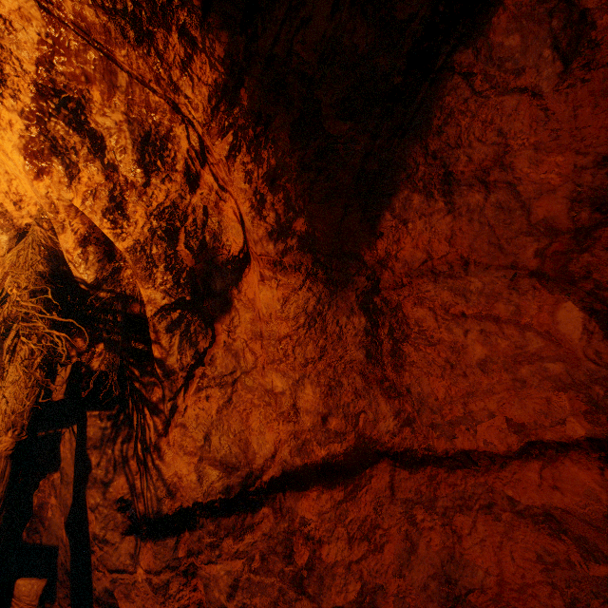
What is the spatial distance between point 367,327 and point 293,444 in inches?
29.5

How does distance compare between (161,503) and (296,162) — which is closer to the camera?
(296,162)

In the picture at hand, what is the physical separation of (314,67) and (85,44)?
107cm

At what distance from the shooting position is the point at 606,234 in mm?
1284

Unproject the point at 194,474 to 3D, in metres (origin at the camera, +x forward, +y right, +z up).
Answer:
(1.81, -0.65, -1.02)

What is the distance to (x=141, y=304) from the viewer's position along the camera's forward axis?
6.70ft

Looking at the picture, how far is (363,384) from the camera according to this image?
162 cm

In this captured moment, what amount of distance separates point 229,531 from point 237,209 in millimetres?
1850

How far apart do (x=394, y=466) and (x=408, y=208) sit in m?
1.37

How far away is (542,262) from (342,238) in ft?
3.14

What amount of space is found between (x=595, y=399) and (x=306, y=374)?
1.24m

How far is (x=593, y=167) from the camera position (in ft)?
4.46

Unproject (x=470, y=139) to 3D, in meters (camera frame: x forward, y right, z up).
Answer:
(1.60, 0.88, 0.87)

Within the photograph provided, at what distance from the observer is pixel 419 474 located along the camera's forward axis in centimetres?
149

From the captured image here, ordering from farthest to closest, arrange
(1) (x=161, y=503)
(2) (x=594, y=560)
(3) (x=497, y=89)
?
(1) (x=161, y=503)
(3) (x=497, y=89)
(2) (x=594, y=560)

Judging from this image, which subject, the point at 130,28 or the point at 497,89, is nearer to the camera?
the point at 130,28

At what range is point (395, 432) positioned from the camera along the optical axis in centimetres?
156

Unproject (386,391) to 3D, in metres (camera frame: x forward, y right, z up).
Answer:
(1.61, 0.44, -0.47)

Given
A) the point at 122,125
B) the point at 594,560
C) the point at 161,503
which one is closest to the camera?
the point at 594,560

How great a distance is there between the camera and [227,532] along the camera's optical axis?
1734 millimetres

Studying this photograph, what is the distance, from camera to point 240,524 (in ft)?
5.68

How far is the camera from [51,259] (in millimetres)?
2105

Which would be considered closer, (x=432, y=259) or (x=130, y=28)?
(x=130, y=28)
